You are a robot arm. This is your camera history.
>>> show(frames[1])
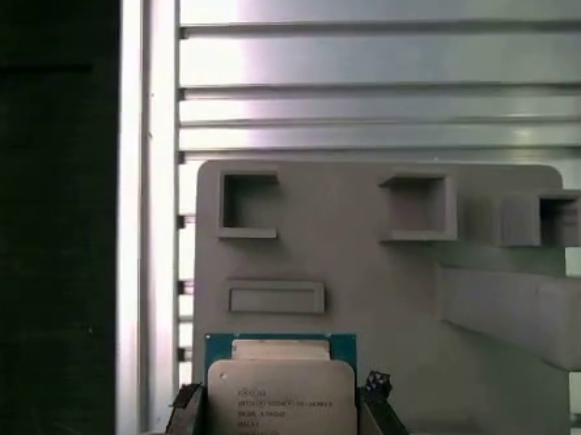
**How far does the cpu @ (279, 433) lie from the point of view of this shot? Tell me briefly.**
Estimated at 0.150 m.

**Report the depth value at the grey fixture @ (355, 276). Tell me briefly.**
It's roughly 0.310 m from the lens.

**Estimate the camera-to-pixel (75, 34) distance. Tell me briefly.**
Somewhere near 1.151 m.

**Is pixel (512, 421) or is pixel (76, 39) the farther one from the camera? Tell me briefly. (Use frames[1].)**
It's pixel (76, 39).

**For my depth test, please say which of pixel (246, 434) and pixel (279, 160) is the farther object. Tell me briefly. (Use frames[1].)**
My answer is pixel (279, 160).

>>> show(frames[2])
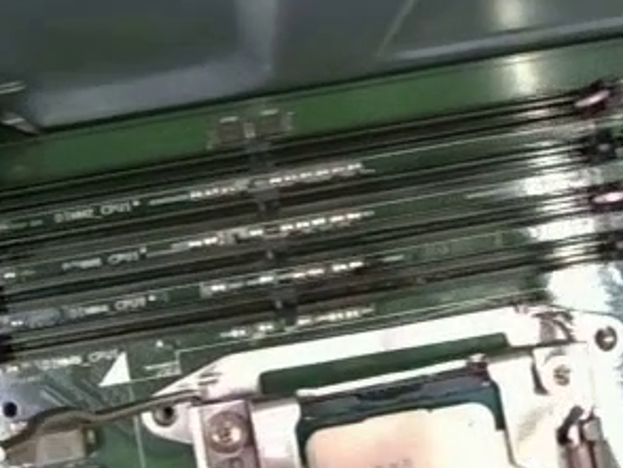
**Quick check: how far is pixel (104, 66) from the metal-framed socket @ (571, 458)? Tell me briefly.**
approx 0.122 m

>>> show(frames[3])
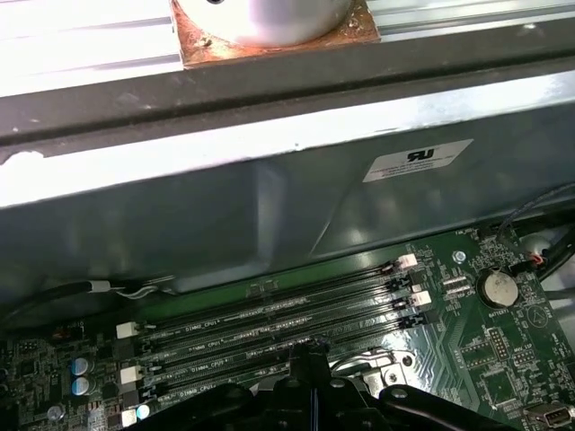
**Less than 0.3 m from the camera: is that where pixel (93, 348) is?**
Yes.

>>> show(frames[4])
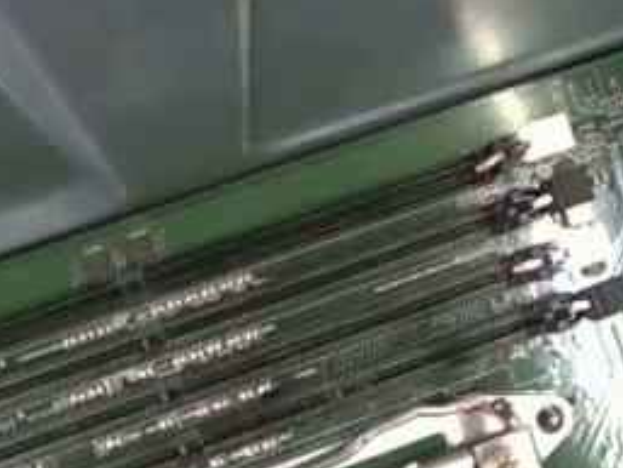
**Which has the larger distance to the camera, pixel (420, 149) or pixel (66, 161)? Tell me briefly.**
It's pixel (420, 149).

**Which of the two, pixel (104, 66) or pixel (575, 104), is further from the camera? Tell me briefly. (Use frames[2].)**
That would be pixel (575, 104).

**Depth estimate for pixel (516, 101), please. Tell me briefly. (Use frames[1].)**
0.328 m or so.

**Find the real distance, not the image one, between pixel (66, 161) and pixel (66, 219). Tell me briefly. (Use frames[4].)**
Around 0.037 m, point to point.

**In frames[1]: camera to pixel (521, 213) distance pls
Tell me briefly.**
I'd say 0.289 m.

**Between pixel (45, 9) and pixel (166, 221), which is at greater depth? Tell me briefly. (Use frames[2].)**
Pixel (166, 221), it's more distant.

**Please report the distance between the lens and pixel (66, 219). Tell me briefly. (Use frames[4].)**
The camera is 0.179 m from pixel (66, 219).

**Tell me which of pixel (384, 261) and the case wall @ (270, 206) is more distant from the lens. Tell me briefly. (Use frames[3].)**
That would be pixel (384, 261).

